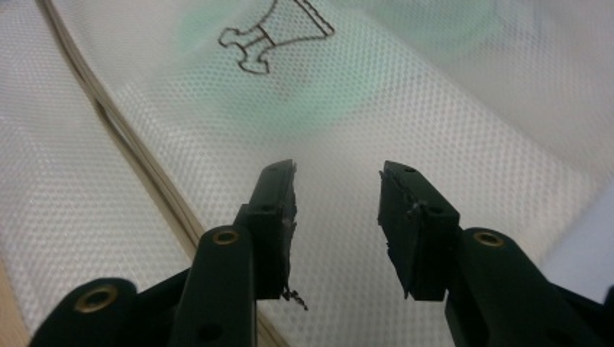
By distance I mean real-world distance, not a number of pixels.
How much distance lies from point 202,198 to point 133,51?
0.14 metres

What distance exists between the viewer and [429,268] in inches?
2.90

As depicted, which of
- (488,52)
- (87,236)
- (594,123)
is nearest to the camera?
(87,236)

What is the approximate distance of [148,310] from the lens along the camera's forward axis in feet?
0.20

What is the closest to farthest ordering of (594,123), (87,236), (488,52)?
(87,236) < (594,123) < (488,52)

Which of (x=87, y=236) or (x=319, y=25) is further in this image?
(x=319, y=25)

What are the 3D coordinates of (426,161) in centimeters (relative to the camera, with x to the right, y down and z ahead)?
(6.9, -0.7, 18.0)

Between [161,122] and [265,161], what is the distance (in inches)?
2.85

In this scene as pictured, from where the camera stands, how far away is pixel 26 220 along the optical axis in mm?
168

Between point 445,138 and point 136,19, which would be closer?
point 445,138

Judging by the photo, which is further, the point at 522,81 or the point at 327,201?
the point at 522,81

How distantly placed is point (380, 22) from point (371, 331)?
0.647 feet

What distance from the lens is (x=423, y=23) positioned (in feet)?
0.81

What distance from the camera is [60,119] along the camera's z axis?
0.20m

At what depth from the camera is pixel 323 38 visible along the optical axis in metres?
0.21

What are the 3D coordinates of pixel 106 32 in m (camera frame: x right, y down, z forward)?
(-0.159, -0.112, 0.249)

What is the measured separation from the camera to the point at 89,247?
0.16 metres

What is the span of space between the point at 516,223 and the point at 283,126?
13.7 cm

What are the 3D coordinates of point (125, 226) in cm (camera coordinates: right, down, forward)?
(-9.6, 2.8, 16.6)

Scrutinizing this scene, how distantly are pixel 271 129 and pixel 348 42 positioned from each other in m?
0.08

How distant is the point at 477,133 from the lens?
181 millimetres

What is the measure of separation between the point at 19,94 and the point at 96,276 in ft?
0.50

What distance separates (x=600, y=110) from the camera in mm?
210
